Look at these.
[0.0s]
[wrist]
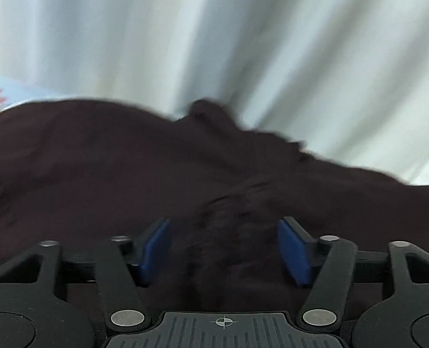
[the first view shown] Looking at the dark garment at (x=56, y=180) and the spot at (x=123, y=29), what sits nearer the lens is the dark garment at (x=56, y=180).
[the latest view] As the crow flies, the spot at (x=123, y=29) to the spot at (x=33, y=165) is 209 millimeters.
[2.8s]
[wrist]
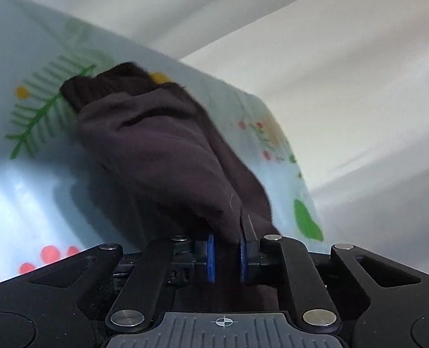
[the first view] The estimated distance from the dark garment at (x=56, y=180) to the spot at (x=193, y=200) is 117 millimeters.
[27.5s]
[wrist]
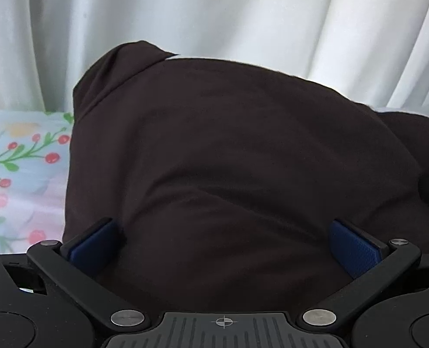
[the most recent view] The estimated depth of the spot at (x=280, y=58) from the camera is 425 millimeters.
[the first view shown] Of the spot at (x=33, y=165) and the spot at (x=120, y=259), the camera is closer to the spot at (x=120, y=259).
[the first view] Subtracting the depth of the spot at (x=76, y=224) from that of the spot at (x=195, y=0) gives 102 millimeters.
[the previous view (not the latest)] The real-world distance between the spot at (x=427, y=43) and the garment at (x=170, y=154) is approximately 482 millimeters.
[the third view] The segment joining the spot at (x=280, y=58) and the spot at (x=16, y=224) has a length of 380 millimeters.
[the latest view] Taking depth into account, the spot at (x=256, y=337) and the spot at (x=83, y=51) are 404 millimeters apart.
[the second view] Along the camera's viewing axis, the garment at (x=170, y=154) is 117 millimeters out.
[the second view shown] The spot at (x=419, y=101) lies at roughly 419 millimeters from the camera.
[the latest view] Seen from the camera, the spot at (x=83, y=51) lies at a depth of 371 millimeters.
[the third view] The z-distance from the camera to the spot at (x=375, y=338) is 52 millimeters.
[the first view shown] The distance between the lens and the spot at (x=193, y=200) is 280 millimeters.
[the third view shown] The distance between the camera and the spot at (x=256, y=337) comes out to 57 millimeters.
